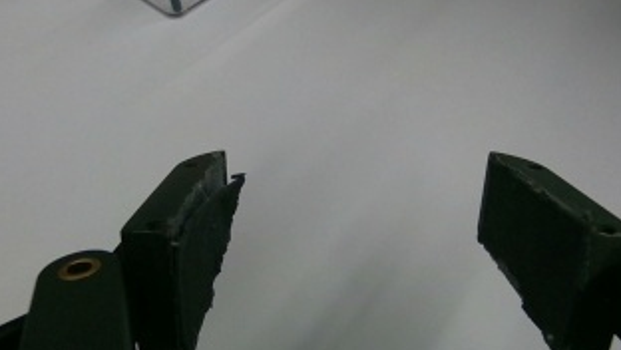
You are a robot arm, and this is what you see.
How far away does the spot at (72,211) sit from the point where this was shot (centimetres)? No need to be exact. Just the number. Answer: 20
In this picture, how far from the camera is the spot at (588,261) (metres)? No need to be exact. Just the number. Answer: 0.07
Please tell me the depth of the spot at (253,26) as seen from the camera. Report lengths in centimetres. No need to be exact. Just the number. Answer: 26
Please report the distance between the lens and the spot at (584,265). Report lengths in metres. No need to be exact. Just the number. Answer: 0.07
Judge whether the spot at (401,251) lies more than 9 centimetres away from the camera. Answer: Yes
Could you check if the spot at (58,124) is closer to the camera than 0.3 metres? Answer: Yes
